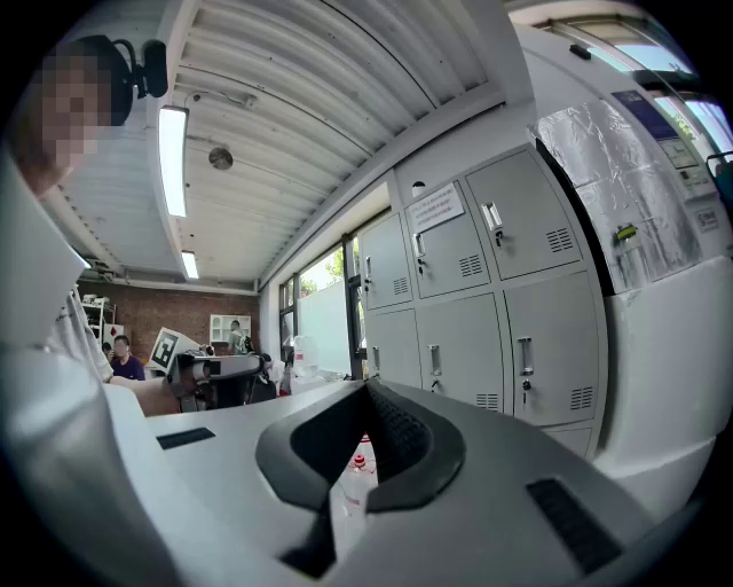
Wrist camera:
[request] Checking: how far is pixel (371, 257) from my camera right now? Give it in m. Roughly is fine.
[reply] Depth: 0.9 metres.
[request] Which one is deeper in the image, pixel (245, 286) or pixel (393, 143)?
[reply] It's pixel (245, 286).
[request] Where along the depth axis is pixel (299, 264), counting from the camera? Give it in m. Roughly is fine.
[reply] That's 3.1 metres.
[request] How far away does pixel (250, 304) sit from the point where this was shot? Give it in m. Roughly is fine.
[reply] The camera is 4.3 metres from pixel (250, 304).
